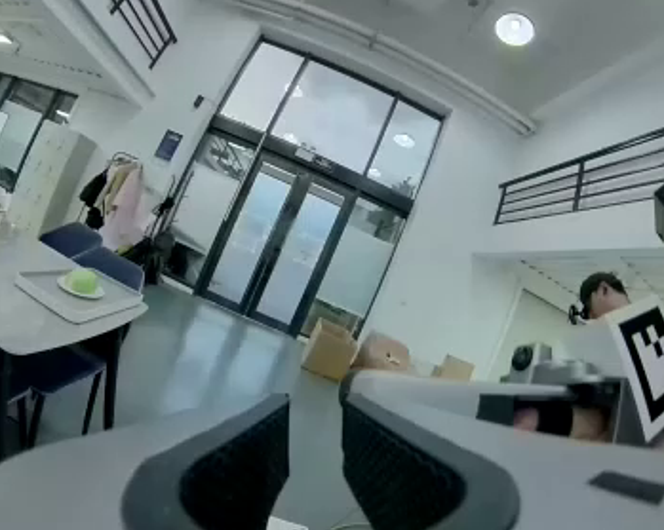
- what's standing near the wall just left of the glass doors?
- a rack with clothes hanging on it
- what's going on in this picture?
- a tilted view past a gripper's dark fingers shows a bright room with tall glass doors, tables and a person in a cap off to the right.
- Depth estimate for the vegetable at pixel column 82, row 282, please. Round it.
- Its depth is about 68 cm.
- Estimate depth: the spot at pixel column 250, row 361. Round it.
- Around 280 cm.
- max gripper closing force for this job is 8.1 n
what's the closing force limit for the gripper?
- the gripper's closing force is limited to 8.1 n.
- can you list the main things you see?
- glass doors, tables, chairs, a tray with a plate, cardboard boxes, clothes, railings, a person
